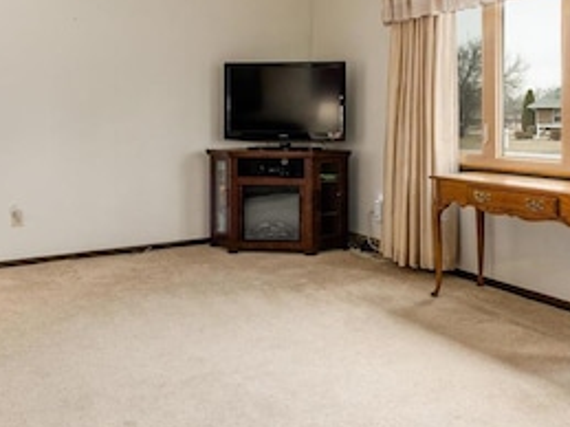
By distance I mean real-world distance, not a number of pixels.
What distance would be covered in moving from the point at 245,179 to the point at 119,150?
1002 millimetres

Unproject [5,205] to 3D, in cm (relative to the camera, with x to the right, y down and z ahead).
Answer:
(-195, -10, 488)

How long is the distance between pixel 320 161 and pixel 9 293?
2.31 m

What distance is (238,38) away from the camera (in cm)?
552

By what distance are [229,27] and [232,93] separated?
0.62 m

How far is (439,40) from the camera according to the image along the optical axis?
411cm

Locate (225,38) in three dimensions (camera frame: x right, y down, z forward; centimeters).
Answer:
(-49, -153, 547)

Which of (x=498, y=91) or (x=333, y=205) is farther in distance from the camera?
(x=333, y=205)

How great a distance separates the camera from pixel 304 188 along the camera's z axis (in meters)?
5.11

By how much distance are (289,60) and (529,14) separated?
255 cm

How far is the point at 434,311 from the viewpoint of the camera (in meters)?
3.66

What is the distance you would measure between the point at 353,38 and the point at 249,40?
0.94 m

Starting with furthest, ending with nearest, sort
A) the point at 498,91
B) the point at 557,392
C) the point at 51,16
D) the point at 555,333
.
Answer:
the point at 51,16, the point at 498,91, the point at 555,333, the point at 557,392

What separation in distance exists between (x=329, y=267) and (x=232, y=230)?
94 cm

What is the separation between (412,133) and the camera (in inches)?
172

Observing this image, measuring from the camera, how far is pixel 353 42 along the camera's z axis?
5239mm

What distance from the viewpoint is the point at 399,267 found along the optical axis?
15.3ft

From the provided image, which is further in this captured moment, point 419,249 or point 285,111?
point 285,111

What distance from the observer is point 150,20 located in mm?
5170

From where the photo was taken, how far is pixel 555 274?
11.8ft

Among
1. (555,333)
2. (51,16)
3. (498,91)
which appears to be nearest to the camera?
(555,333)

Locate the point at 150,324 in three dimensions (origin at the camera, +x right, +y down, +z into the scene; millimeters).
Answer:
(-676, 550, 3595)

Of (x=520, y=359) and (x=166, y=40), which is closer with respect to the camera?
(x=520, y=359)
